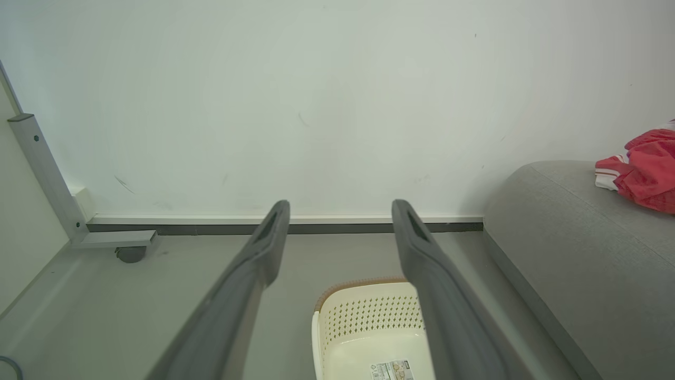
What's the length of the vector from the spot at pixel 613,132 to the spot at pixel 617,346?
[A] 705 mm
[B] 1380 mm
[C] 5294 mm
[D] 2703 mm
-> [A] 705 mm
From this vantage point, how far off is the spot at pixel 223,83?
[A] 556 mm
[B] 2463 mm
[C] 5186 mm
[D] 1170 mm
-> [A] 556 mm
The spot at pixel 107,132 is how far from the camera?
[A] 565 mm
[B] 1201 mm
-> [A] 565 mm
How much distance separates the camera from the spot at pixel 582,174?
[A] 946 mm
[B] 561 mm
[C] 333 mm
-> [B] 561 mm
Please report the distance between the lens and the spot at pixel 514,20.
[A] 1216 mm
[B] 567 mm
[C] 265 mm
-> [B] 567 mm
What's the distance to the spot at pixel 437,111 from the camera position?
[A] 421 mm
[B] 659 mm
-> [B] 659 mm
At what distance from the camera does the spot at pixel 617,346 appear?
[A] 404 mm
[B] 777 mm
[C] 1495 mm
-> [A] 404 mm
